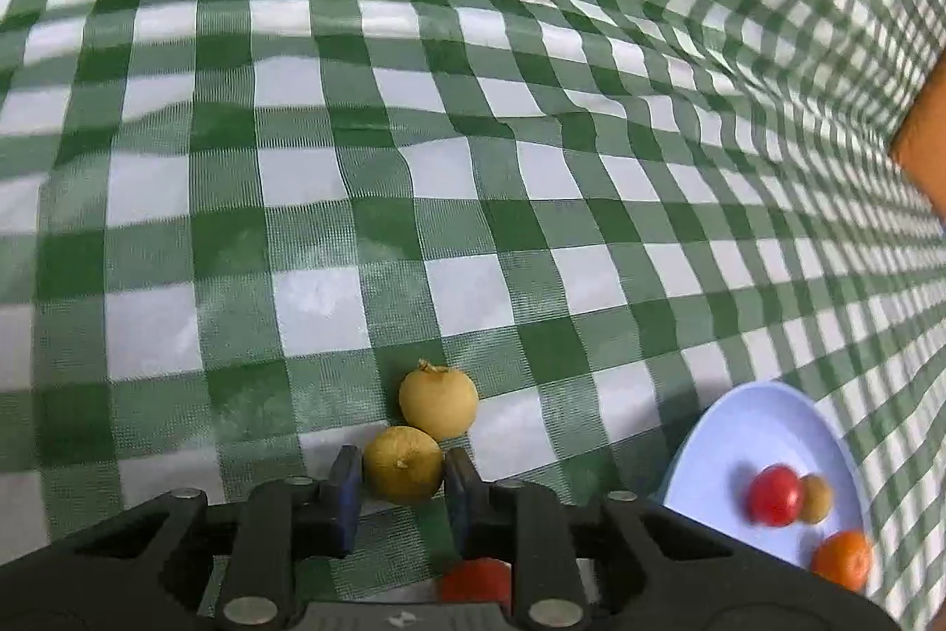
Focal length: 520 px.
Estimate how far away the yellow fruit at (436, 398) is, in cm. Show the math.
Physical size ≈ 2.8 cm
Endpoints: (403, 379), (473, 419)
Size in pixels = √((473 − 403)² + (419 − 379)²) = 81 px
Depth = focal length × physical size ÷ size in pixels = 520 × 2.8 ÷ 81 = 18.0 cm
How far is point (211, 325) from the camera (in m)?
0.170
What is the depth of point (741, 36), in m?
0.407
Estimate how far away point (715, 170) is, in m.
0.305
